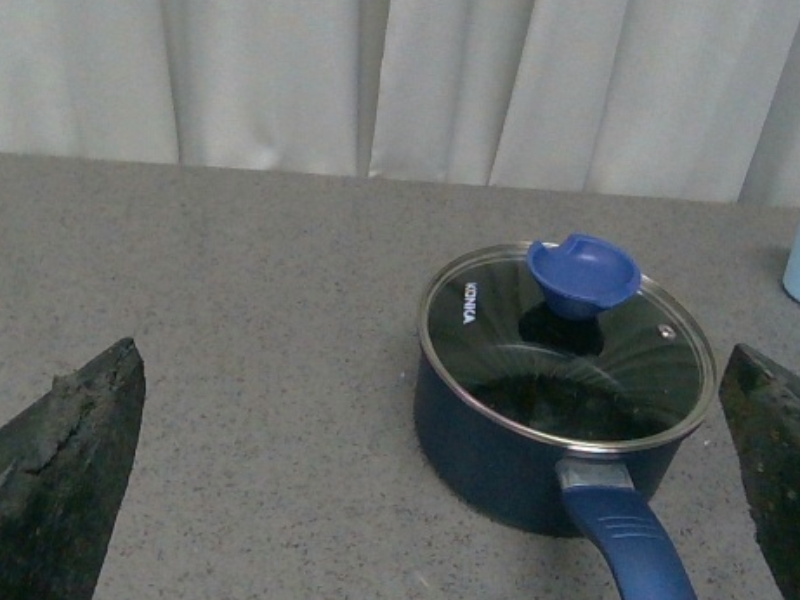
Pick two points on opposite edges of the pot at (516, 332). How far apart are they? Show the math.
Actual span ≈ 14.5 cm
Edges: (419, 434), (683, 440)
Span in pixels = √((683 - 419)² + (440 - 434)²) = 264 px
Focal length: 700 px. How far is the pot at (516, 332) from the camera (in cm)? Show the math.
Depth = focal length · actual span / span in pixels = 700 · 14.5 / 264 = 38.4 cm
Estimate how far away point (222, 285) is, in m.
0.56
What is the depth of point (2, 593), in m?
0.07
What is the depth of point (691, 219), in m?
0.70
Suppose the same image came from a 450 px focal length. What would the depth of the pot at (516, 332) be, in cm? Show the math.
Depth = focal length · actual span / span in pixels = 450 · 14.5 / 264 = 24.7 cm
